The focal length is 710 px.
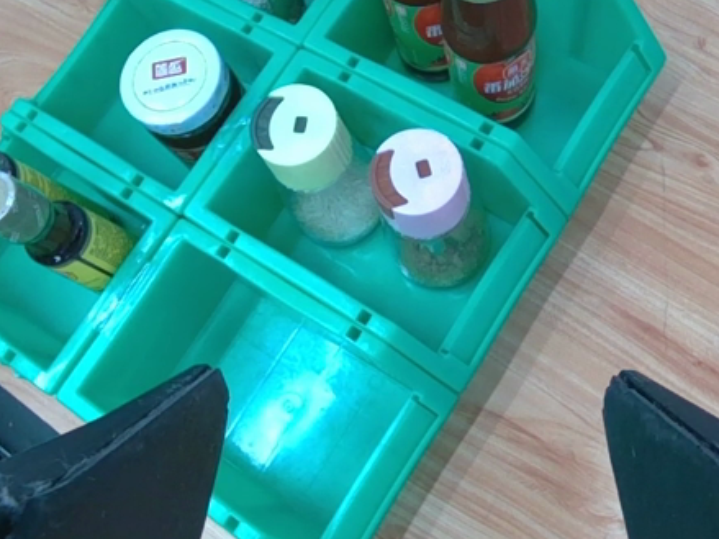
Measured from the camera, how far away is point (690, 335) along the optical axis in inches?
15.73

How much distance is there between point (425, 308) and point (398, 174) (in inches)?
4.56

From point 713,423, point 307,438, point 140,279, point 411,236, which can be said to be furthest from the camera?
point 307,438

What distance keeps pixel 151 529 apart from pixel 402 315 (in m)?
0.33

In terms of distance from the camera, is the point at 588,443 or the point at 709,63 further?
the point at 709,63

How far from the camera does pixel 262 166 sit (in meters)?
0.43

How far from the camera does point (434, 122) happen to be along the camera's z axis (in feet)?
1.28

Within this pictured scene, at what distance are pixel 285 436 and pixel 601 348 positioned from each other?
199 mm

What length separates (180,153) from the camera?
434 mm

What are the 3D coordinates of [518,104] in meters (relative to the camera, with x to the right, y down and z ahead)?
(0.098, -0.101, 0.429)

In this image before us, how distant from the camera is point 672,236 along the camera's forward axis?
1.373ft

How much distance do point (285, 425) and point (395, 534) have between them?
94 mm

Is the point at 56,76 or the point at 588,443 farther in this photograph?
the point at 56,76

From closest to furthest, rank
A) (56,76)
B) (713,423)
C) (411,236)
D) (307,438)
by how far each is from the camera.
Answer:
(713,423)
(411,236)
(307,438)
(56,76)

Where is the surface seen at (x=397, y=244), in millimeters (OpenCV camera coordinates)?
(22, -13, 400)

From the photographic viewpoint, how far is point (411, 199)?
345 millimetres

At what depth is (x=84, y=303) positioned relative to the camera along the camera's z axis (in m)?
0.49

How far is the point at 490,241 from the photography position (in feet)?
1.42

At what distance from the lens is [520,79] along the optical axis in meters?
0.41

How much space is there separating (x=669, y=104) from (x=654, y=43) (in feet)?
0.15

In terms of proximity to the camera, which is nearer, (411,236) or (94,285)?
(411,236)

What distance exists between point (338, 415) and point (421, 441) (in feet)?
0.22

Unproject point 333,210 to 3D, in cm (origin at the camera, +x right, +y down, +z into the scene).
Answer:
(-1.4, -3.4, 42.0)
